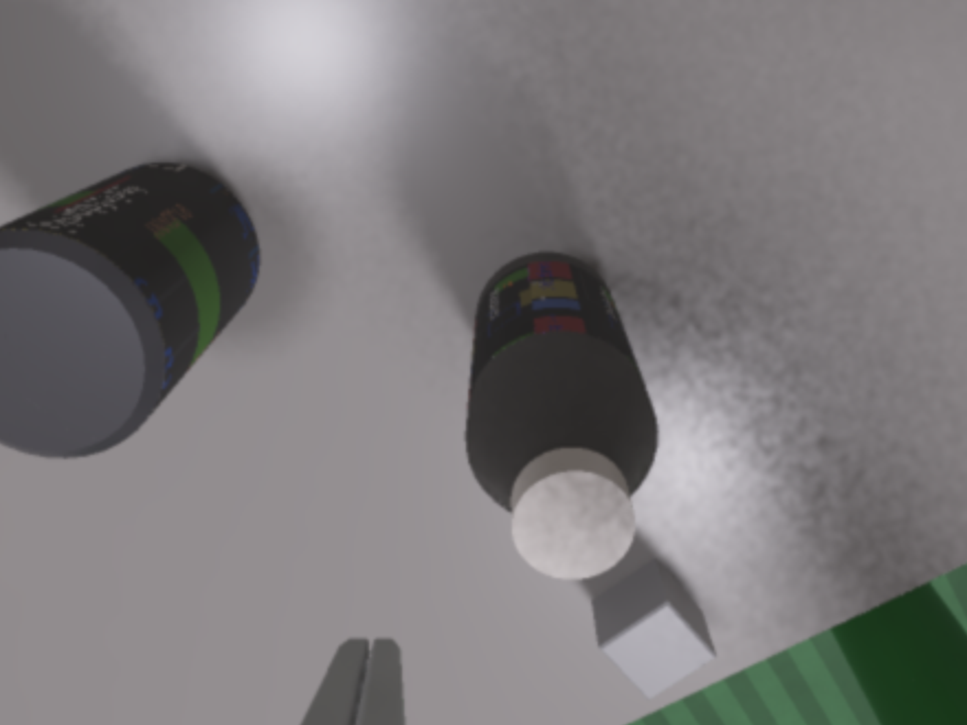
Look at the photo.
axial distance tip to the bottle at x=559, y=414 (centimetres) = 11
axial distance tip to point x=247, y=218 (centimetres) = 24
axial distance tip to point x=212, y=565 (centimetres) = 24
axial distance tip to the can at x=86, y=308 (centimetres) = 13
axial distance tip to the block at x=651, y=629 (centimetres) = 21
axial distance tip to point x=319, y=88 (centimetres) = 25
